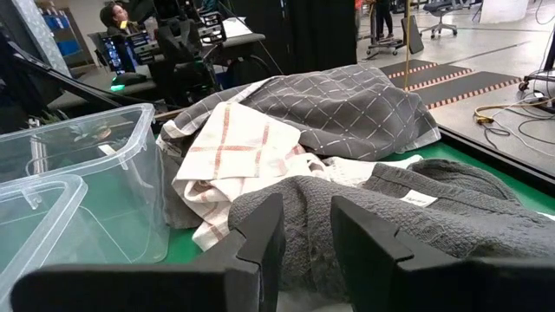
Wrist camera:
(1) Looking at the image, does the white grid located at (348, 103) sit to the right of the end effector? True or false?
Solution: true
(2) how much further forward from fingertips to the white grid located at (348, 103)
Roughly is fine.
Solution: about 12 inches
